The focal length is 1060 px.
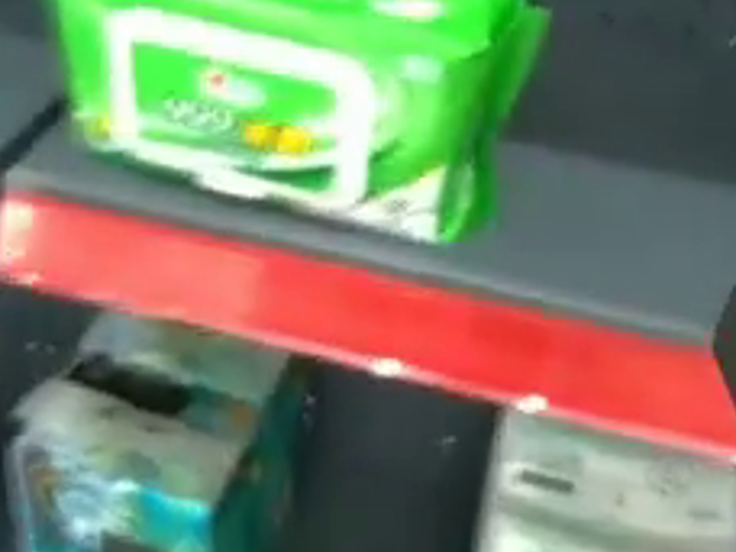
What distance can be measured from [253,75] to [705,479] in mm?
477

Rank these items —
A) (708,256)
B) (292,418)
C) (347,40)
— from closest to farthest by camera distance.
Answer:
(347,40), (708,256), (292,418)

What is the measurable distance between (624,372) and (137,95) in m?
0.225

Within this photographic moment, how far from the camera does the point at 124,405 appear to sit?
62.2cm

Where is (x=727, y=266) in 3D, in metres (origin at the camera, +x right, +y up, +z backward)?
(0.151, 0.003, -0.474)

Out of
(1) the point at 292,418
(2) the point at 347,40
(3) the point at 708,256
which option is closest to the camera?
(2) the point at 347,40

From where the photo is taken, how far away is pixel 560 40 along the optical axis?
659 millimetres

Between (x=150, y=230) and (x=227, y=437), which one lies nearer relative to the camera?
(x=150, y=230)

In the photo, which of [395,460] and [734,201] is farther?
[395,460]

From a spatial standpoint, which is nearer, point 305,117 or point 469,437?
point 305,117

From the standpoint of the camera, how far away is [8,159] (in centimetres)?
46.6

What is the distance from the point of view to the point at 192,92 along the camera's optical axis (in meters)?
0.430

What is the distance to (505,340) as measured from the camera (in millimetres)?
430

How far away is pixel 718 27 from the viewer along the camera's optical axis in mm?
652

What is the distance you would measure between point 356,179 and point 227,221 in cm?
5.7

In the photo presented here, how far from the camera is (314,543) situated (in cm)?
78.0

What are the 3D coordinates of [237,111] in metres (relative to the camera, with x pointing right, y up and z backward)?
(-0.053, 0.065, -0.429)

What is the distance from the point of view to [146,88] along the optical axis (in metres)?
0.436

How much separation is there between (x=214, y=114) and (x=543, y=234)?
151mm

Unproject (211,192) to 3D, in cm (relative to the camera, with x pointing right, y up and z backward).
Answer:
(-6.8, 3.6, -46.4)

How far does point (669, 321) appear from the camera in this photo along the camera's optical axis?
429 millimetres

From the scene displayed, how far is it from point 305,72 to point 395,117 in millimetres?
38

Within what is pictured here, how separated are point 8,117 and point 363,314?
19.3 centimetres
